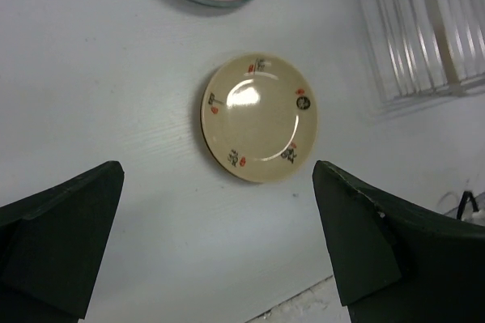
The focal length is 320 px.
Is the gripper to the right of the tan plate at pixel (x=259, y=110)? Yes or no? No
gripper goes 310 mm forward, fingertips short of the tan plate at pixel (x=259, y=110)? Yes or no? No
